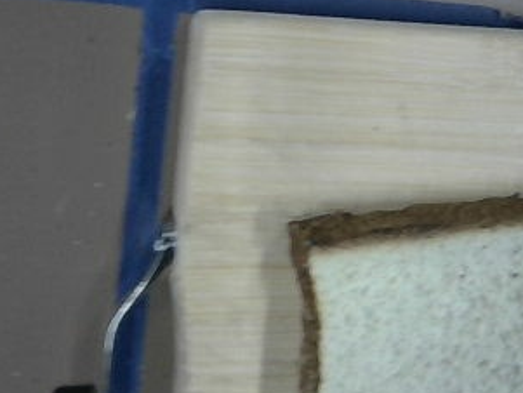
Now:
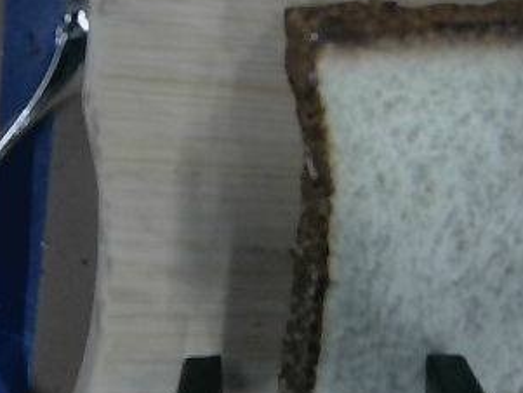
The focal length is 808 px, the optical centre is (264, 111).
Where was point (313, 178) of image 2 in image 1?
[309, 319]
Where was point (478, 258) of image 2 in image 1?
[408, 359]
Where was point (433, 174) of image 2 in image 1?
[377, 312]
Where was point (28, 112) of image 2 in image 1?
[142, 289]
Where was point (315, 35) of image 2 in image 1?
[307, 242]
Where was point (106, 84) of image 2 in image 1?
[187, 272]
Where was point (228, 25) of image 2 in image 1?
[256, 233]
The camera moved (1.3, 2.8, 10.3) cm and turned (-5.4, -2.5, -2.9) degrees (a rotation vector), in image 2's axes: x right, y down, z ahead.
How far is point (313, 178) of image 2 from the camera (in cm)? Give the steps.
In image 1: (309, 319)
Lens distortion: small
With the camera's turn undone = (309, 319) rotated by (5.4, 2.5, 2.9) degrees = (335, 243)
Parallax in y = 243 - 178 = 65 px
Pixels from centre = 243 - 111 = 132 px
Depth = (focal length × move down - pixels from centre × move ahead) / parallax = (808 × 2.8 - 132 × 10.3) / 65 = (2262.4 - 1359.6) / 65 = 902.8 / 65 = 13.9 cm
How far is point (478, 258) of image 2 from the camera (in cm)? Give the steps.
In image 1: (408, 359)
Lens distortion: small
With the camera's turn undone = (408, 359) rotated by (5.4, 2.5, 2.9) degrees = (430, 287)
Parallax in x = 430 - 478 = -48 px
Pixels from centre = 430 - 264 = 166 px
Depth = (focal length × move right - pixels from centre × move ahead) / parallax = (808 × 1.3 - 166 × 10.3) / (-48) = (1050.4 - 1709.8) / (-48) = -659.4 / (-48) = 13.7 cm
